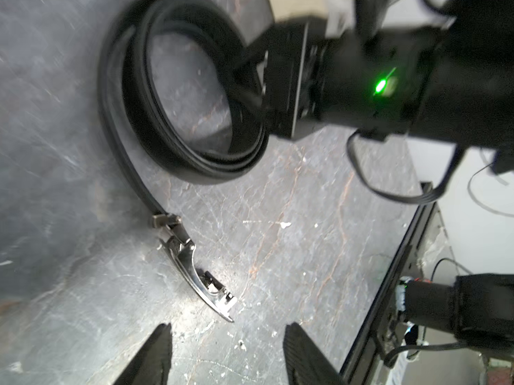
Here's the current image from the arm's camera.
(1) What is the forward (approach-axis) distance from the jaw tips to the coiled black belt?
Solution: about 5.7 inches
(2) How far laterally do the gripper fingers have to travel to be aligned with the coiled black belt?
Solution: 1.6 inches to the left
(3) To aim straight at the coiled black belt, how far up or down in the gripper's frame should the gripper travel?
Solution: 5.0 inches up
